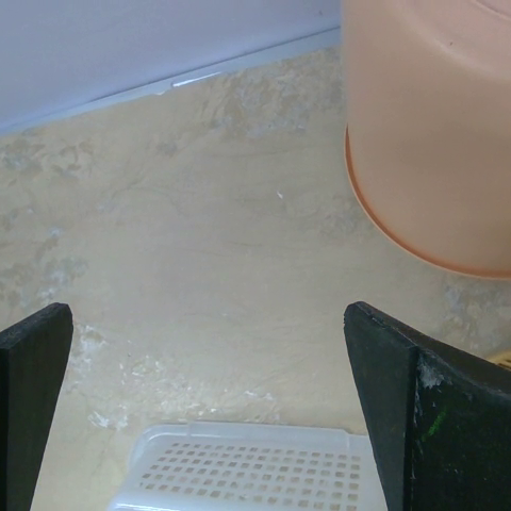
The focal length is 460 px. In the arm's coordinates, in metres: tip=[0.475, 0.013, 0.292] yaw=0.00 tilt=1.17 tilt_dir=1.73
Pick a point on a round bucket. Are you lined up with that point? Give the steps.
Round bucket: at (497, 137)
Spot straight below the gripper: (322, 351)
Gap right in the image ≈ 0.101 m
Gap up in the image ≈ 0.068 m
Image right, in the arm's axes = (cos(yaw), sin(yaw)) = (cos(0.00), sin(0.00)) = (1.000, 0.000)
Image up, in the arm's axes = (-sin(yaw), cos(yaw)) = (0.000, 1.000)
Move = gap right × image right + gap up × image up = 0.101 × (1.000, 0.000) + 0.068 × (0.000, 1.000) = (0.101, 0.068) m
Target = tip + move = (0.475, 0.013) + (0.101, 0.068) = (0.576, 0.081) m
Distance to move = √(0.101² + 0.068²) = 0.122 m
Lined up (within 0.02 m)? 0.122 ≥ 0.02, so no
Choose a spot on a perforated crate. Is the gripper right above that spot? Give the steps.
Perforated crate: at (252, 468)
Spot straight below the gripper: (322, 351)
Gap right in the image ≈ -0.055 m
Gap up in the image ≈ -0.093 m
Image right, in the arm's axes = (cos(yaw), sin(yaw)) = (cos(0.00), sin(0.00)) = (1.000, 0.000)
Image up, in the arm's axes = (-sin(yaw), cos(yaw)) = (0.000, 1.000)
Move = gap right × image right + gap up × image up = -0.055 × (1.000, 0.000) + (-0.093) × (0.000, 1.000) = (-0.055, -0.093) m
Target = tip + move = (0.475, 0.013) + (-0.055, -0.093) = (0.420, -0.080) m
Distance to move = √((-0.055)² + (-0.093)²) = 0.108 m
Lined up (within 0.02 m)? 0.108 ≥ 0.02, so no
